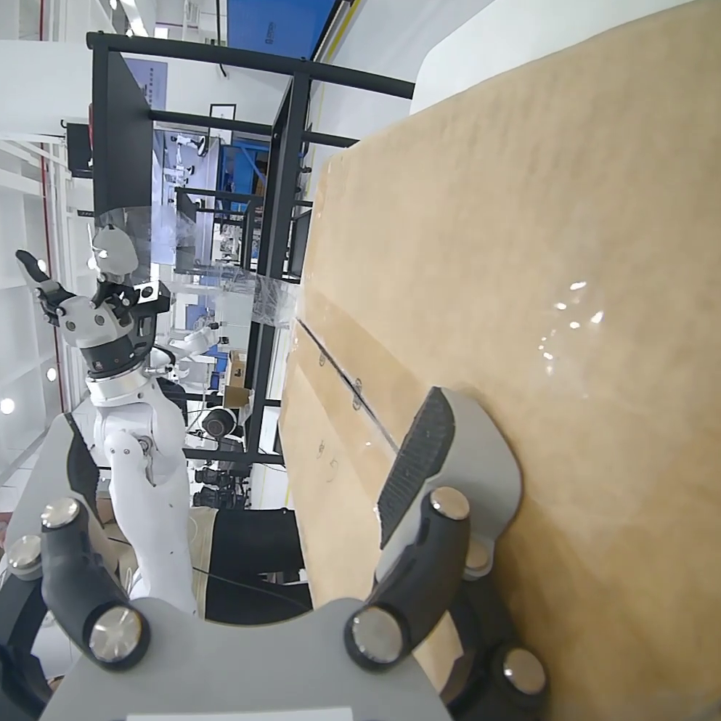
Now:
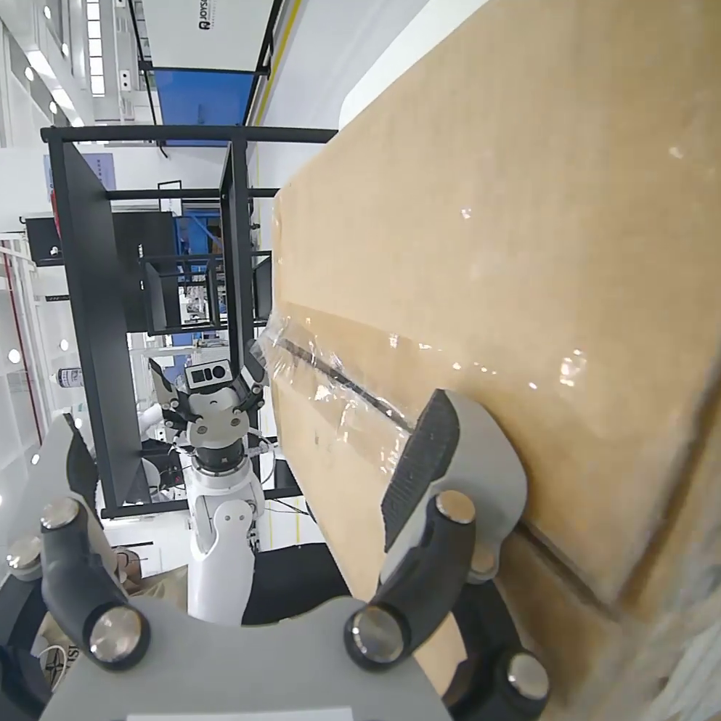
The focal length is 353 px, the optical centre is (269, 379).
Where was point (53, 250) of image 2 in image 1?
[90, 162]
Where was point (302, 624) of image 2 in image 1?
on the gripper
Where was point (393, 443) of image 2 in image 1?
hidden
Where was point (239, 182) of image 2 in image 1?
[293, 125]
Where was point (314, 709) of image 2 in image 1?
on the gripper
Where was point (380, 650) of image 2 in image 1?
on the gripper
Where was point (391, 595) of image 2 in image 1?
on the gripper
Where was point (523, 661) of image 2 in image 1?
on the gripper
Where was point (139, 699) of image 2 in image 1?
on the gripper
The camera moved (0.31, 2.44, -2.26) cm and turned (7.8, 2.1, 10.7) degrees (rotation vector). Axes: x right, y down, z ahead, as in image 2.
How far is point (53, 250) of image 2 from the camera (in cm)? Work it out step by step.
In image 1: (90, 162)
Lens distortion: too large to triangulate
Estimated depth: about 304.2 cm
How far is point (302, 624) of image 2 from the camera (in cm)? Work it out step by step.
In image 1: it moves with the camera, so can't triangulate
Estimated depth: about 5.9 cm
